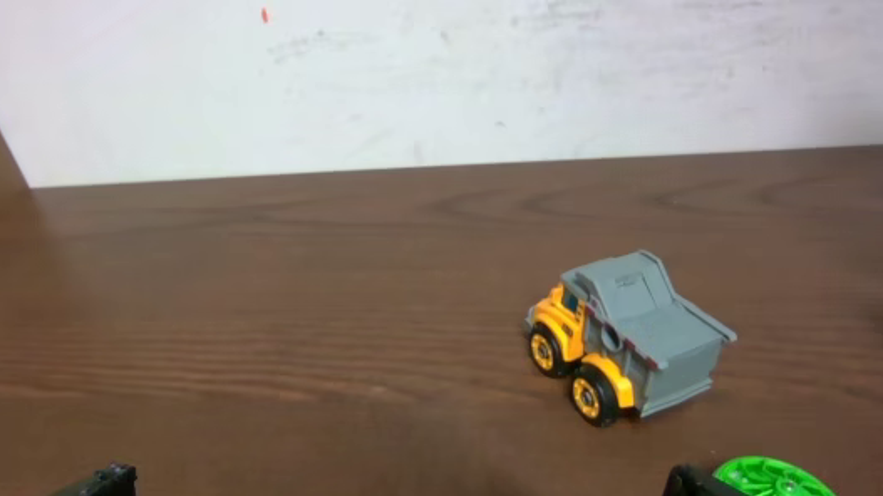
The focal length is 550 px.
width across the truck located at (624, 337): 0.089 m
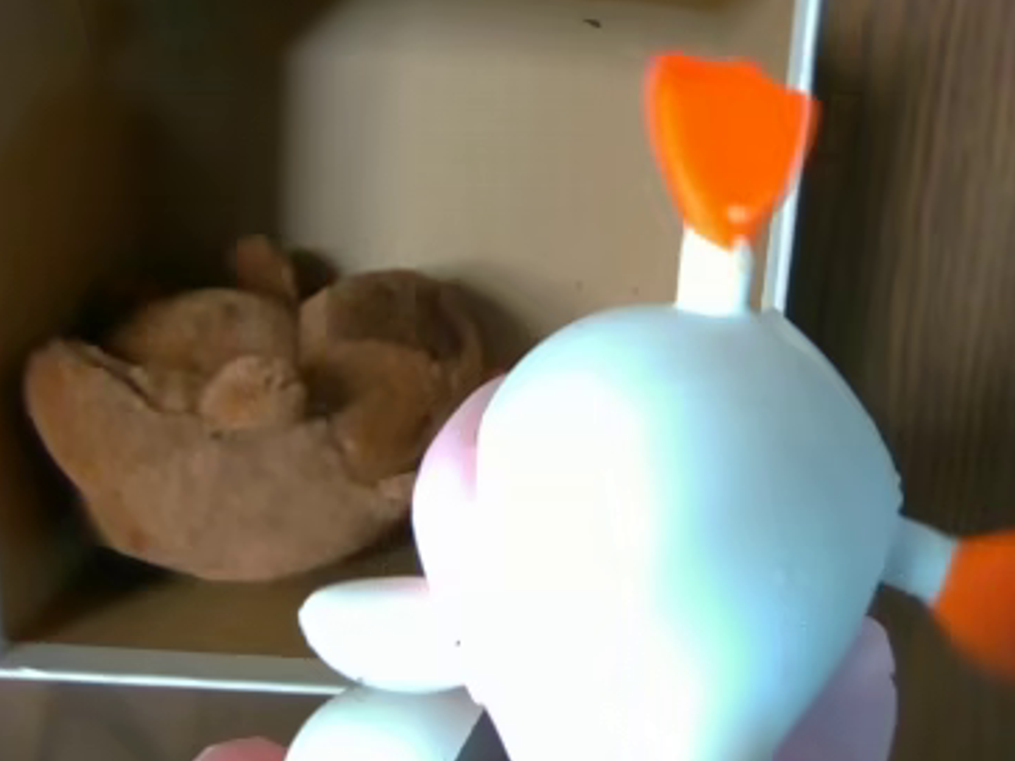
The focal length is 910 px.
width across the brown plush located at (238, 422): 0.082 m
